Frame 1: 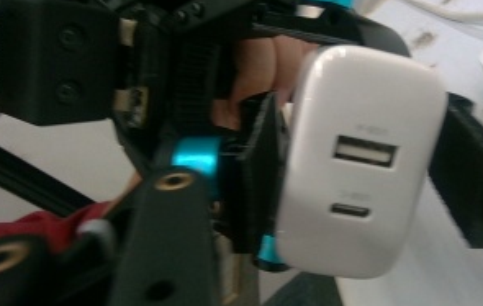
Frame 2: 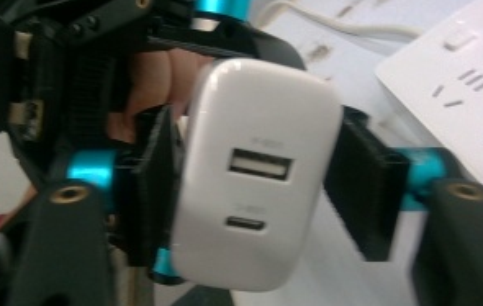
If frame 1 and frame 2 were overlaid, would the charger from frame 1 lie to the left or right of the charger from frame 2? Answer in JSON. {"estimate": "right"}
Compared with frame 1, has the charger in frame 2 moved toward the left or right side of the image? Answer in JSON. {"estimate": "left"}
